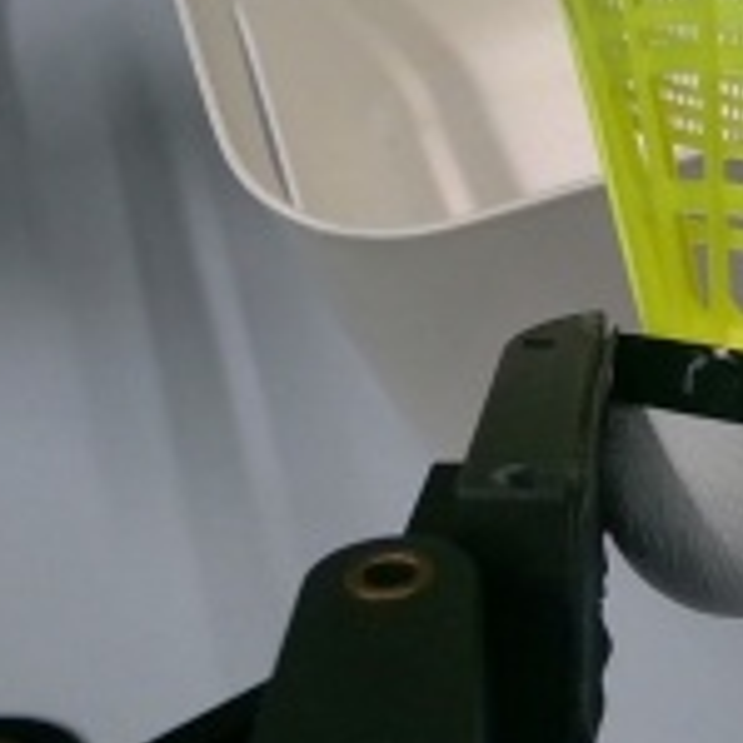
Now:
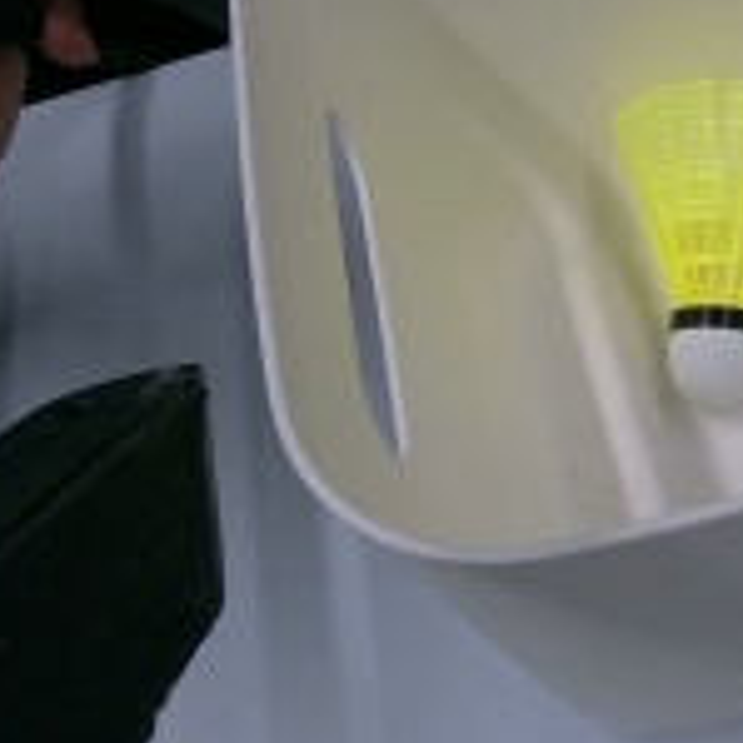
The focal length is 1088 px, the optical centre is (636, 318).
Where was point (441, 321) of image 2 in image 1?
[322, 157]
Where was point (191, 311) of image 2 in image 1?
[72, 184]
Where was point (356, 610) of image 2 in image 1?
[256, 423]
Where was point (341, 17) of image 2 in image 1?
out of view
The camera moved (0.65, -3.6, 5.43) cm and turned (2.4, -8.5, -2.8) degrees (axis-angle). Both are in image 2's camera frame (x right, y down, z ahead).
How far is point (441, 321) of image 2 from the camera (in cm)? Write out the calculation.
Same point in image 1: (322, 157)
Lens distortion: small
Without the rotation = (322, 157) rotated by (-2.4, 8.5, 2.8) degrees = (499, 197)
Shift in y = 197 - 321 = -124 px
Pixels from centre = 197 - 318 = -121 px
Depth = (focal length * move down - pixels from centre * move ahead) / shift = (1088 * (-3.6) - (-121) * 5.43) / (-124) = (-3916.8 - (-657.03)) / (-124) = -3259.77 / (-124) = 26.3 cm
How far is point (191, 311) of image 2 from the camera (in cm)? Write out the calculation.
Same point in image 1: (72, 184)
Lens distortion: small
Without the rotation = (72, 184) rotated by (-2.4, 8.5, 2.8) degrees = (271, 215)
Shift in y = 215 - 311 = -96 px
Pixels from centre = 215 - 318 = -103 px
Depth = (focal length * move down - pixels from centre * move ahead) / shift = (1088 * (-3.6) - (-103) * 5.43) / (-96) = (-3916.8 - (-559.29)) / (-96) = -3357.51 / (-96) = 35.0 cm
